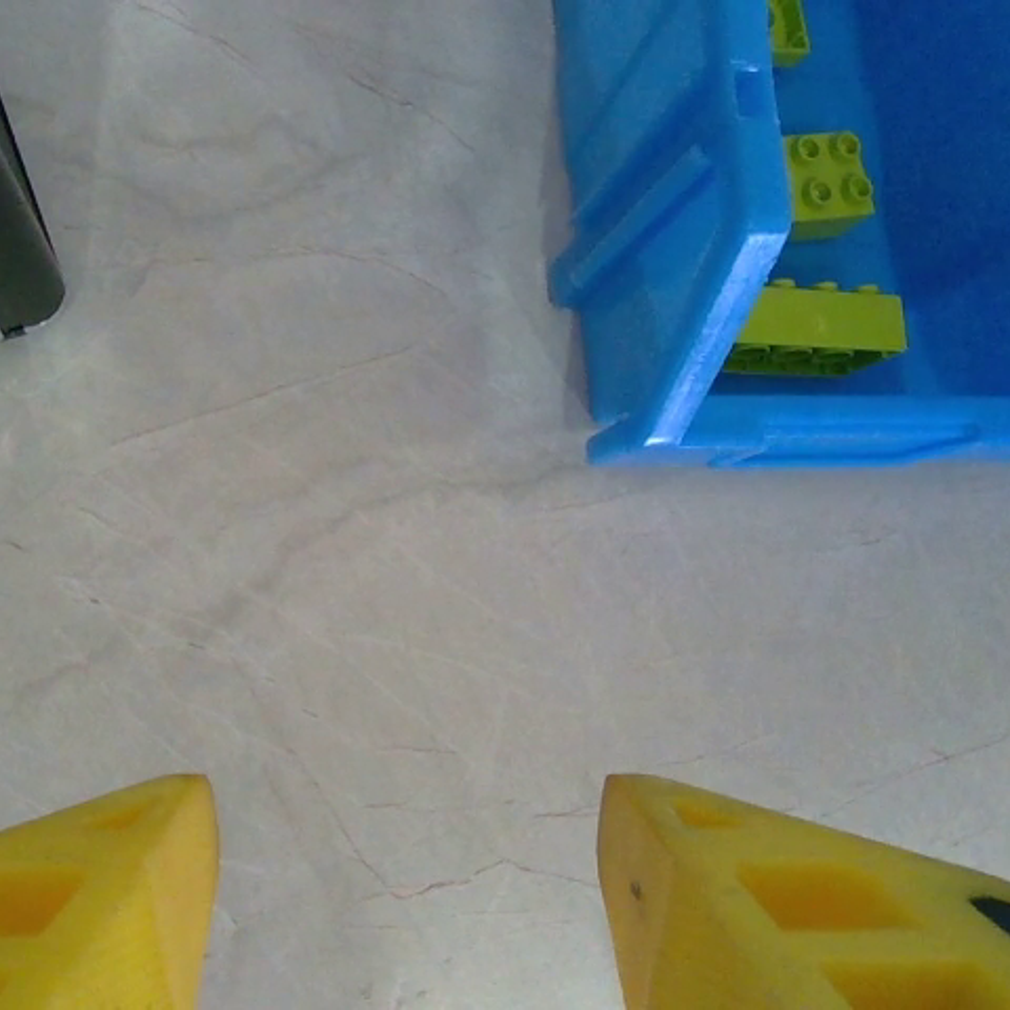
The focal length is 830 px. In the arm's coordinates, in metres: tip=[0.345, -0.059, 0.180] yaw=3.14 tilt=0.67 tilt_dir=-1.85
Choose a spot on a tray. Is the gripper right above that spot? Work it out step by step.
Tray: pixel (665, 274)
Where the gripper would land: (287, 725)
Error right in the picture ≈ 0.090 m
Error up in the picture ≈ 0.118 m
Picture right, in the arm's axes = (cos(yaw), sin(yaw)) = (cos(3.14), sin(3.14)) = (-1.000, 0.002)
Picture up, in the arm's axes = (-sin(yaw), cos(yaw)) = (-0.002, -1.000)
Move = error right × picture right + error up × picture up = 0.090 × (-1.000, 0.002) + 0.118 × (-0.002, -1.000) = (-0.090, -0.118) m
Target = tip + move = (0.345, -0.059) + (-0.090, -0.118) = (0.255, -0.177) m
Length of the move = √((-0.090)² + (-0.118)²) = 0.148 m
Lined up (within 0.02 m)? 0.148 ≥ 0.02, so no
